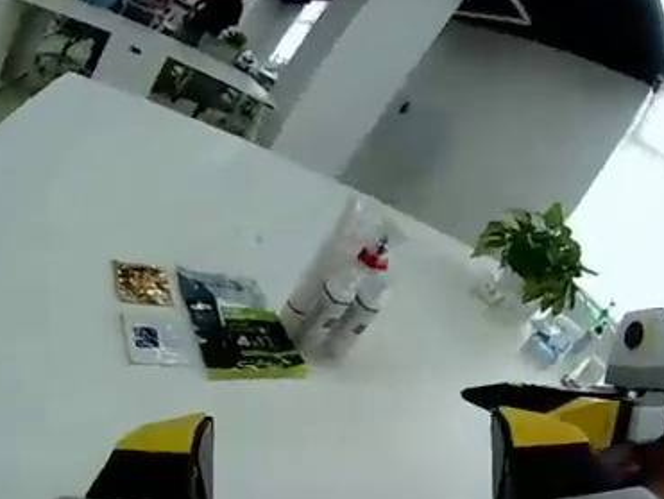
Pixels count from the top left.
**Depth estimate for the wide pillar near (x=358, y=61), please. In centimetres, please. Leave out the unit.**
259.4

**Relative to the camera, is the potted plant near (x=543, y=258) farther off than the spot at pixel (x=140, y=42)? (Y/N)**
N.

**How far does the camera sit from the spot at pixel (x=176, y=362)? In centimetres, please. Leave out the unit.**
30.8

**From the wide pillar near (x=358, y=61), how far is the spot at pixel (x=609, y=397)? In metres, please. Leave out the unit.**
2.829

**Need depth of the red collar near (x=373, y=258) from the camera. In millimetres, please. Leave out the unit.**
428

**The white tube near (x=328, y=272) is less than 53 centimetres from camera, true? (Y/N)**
Y.

